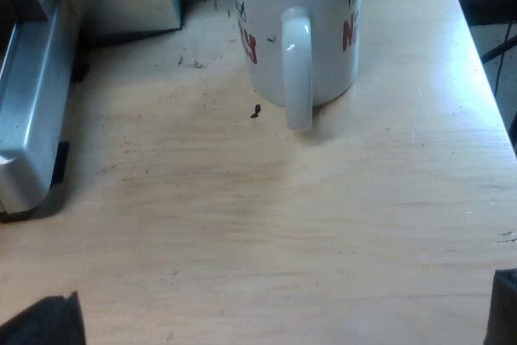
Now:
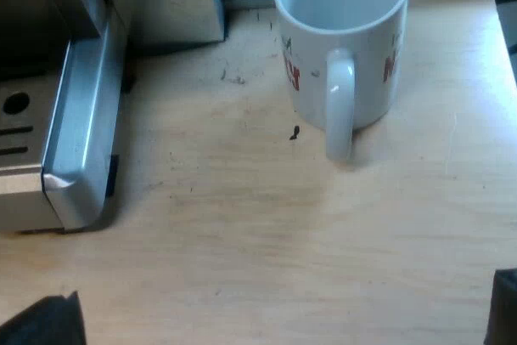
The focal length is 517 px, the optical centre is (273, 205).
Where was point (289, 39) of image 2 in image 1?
[242, 3]
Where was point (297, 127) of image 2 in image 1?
[258, 105]
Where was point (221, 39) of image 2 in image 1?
[177, 27]
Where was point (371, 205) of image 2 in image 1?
[337, 176]
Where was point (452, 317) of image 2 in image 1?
[428, 282]
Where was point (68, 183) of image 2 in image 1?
[8, 160]
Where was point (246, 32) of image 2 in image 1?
[204, 21]
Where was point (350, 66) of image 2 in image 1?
[306, 25]
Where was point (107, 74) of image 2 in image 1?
[55, 56]
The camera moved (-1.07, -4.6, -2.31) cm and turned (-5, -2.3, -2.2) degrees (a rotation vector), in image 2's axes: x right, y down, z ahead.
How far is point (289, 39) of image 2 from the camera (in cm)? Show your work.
Same point in image 1: (242, 3)
Lens distortion: small
With the camera's turn undone = (242, 3) rotated by (5, 2.3, 2.2) degrees = (271, -51)
Parallax in y = -51 - 39 = -90 px
Pixels from centre = -51 - 205 = -256 px
Depth = (focal length * move down - pixels from centre * move ahead) / parallax = (517 * (-4.6) - (-256) * (-2.31)) / (-90) = (-2378.2 - 591.36) / (-90) = -2969.56 / (-90) = 33.0 cm
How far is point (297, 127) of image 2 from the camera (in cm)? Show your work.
Same point in image 1: (258, 105)
Lens distortion: small
With the camera's turn undone = (258, 105) rotated by (5, 2.3, 2.2) degrees = (283, 57)
Parallax in y = 57 - 127 = -70 px
Pixels from centre = 57 - 205 = -148 px
Depth = (focal length * move down - pixels from centre * move ahead) / parallax = (517 * (-4.6) - (-148) * (-2.31)) / (-70) = (-2378.2 - 341.88) / (-70) = -2720.08 / (-70) = 38.9 cm
